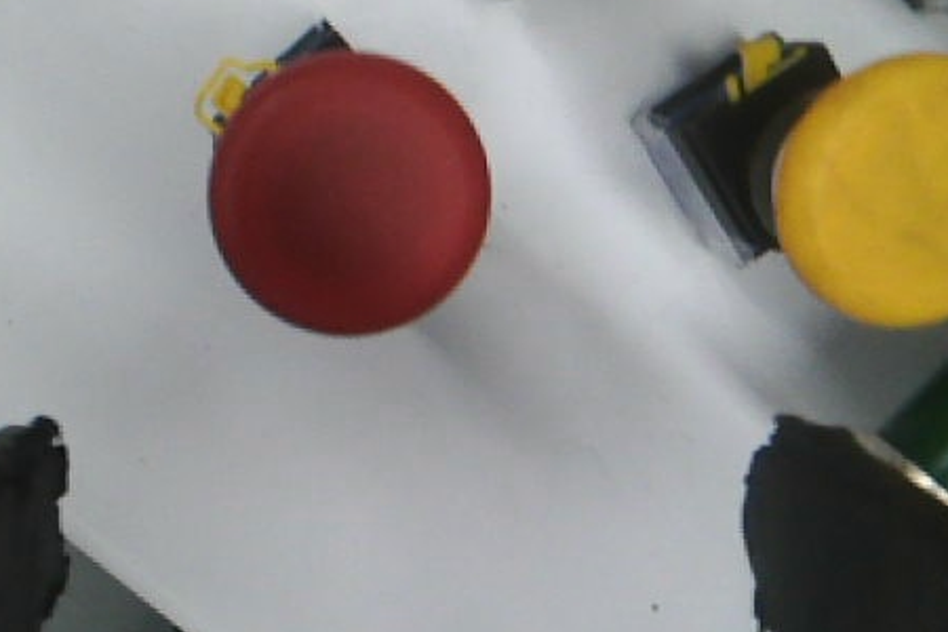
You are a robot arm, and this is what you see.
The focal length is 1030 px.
Question: If the image were rotated 180 degrees, which side of the yellow button at (911, 171) would the red button at (350, 167) be on, left or right? Format: JSON
Answer: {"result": "right"}

Question: Is the strip of image to the left of the yellow button at (911, 171) narrower than the strip to its right? Format: JSON
Answer: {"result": "no"}

